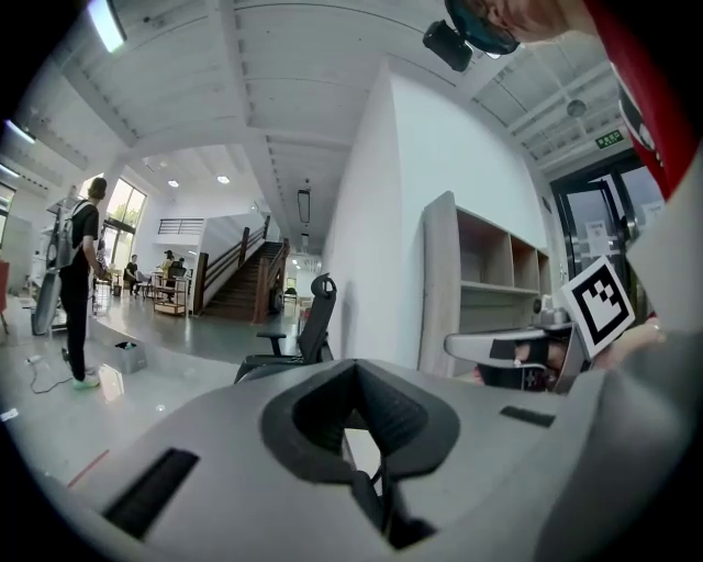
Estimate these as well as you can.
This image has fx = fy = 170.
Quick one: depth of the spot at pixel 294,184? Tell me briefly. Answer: Roughly 2.543m from the viewpoint.
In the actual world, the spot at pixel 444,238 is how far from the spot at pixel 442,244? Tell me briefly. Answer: The distance is about 0.017m.
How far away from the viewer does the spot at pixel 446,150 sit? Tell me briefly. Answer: 0.576m or so.
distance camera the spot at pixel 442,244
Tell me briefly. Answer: Estimated at 0.429m.
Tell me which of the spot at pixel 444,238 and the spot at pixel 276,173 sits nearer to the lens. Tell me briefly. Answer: The nearer one is the spot at pixel 444,238.
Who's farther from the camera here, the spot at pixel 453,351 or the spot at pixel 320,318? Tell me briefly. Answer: The spot at pixel 320,318 lies farther out.
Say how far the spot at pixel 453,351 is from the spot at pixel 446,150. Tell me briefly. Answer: They're about 0.846m apart.
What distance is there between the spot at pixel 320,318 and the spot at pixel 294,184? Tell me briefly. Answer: I get 2.567m.
